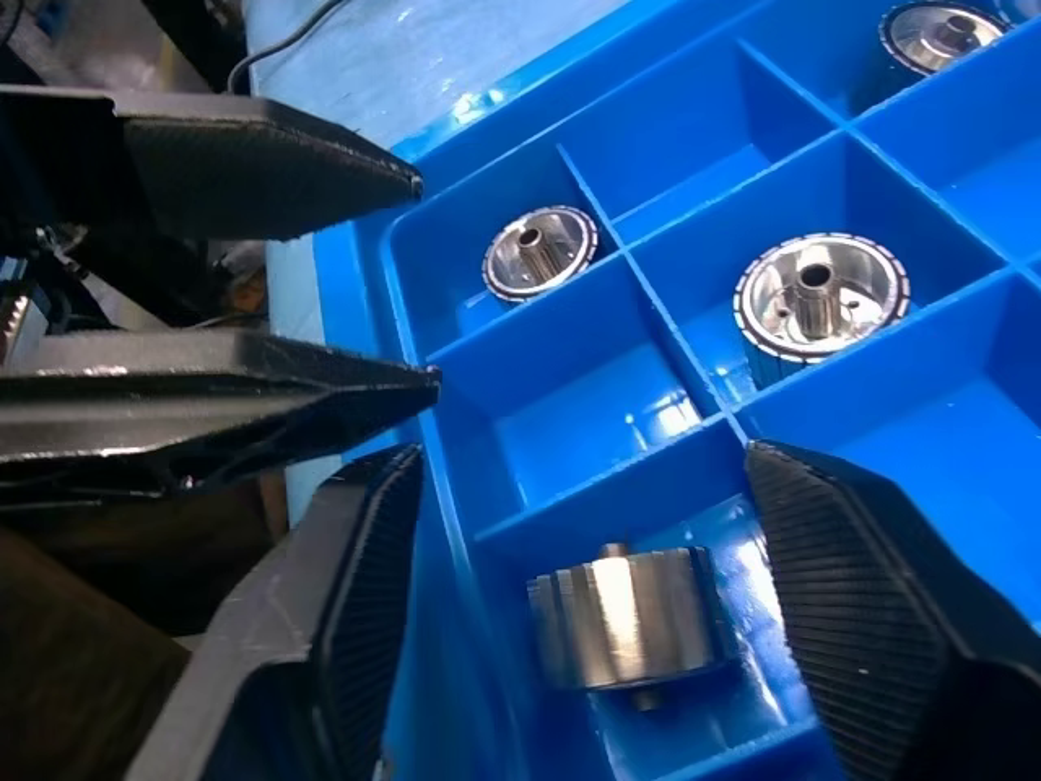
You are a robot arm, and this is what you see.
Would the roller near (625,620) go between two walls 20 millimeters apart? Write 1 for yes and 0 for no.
0
